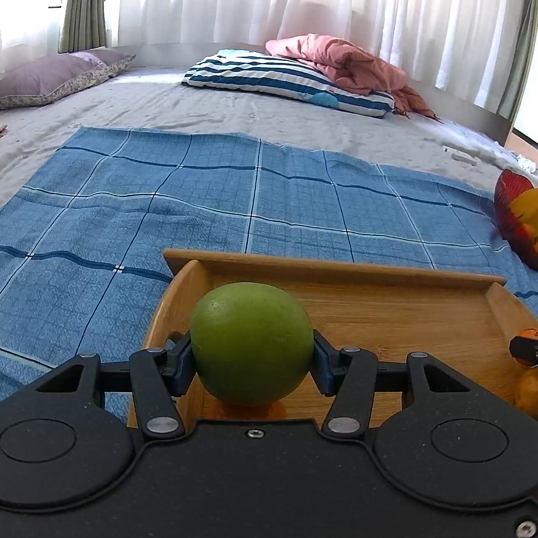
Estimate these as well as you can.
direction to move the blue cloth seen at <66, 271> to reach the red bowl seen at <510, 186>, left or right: right
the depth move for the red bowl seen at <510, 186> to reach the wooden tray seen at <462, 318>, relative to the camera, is closer
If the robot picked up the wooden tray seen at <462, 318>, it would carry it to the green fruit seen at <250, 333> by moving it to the left in the frame.
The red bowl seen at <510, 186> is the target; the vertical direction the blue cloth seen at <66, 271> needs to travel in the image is up.
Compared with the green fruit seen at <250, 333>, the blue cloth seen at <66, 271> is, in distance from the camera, farther.
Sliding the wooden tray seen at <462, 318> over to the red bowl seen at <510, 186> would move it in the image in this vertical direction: up.
